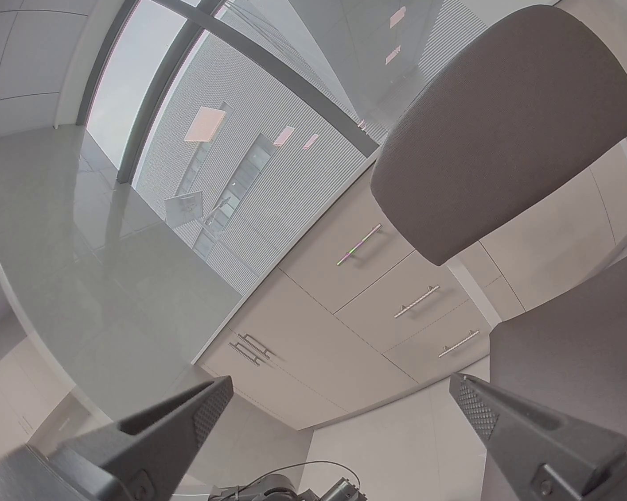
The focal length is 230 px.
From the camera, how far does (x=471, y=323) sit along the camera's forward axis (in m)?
0.57

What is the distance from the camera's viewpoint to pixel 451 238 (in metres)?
0.29

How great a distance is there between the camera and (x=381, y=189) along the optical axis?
320 mm

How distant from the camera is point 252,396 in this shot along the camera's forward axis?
3.309 ft

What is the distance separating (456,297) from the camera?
21.75 inches

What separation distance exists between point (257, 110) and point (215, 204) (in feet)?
1.80

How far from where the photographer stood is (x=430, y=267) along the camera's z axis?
1.785 ft

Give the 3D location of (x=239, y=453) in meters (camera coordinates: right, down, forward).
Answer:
(-0.369, 0.926, 0.813)

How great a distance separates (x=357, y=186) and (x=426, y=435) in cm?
87.1

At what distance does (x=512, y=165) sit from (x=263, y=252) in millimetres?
1177

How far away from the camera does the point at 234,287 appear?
1.47m

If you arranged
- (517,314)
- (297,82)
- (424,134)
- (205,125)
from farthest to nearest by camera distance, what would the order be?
(205,125) → (297,82) → (517,314) → (424,134)

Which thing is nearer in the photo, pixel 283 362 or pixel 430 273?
pixel 430 273

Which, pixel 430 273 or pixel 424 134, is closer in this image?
pixel 424 134

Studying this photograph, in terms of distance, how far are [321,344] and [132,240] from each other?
4.126 ft

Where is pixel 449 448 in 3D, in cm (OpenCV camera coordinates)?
(42.6, 63.9, 50.2)

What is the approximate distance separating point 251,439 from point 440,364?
3.105 feet

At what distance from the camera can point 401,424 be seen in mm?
736

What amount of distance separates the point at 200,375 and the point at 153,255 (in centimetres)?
74.7

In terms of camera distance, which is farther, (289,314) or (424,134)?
(289,314)

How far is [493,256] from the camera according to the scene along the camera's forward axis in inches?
18.99

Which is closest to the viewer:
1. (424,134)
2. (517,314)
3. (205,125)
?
(424,134)

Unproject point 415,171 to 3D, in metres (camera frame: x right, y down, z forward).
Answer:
(0.134, -0.107, 0.279)
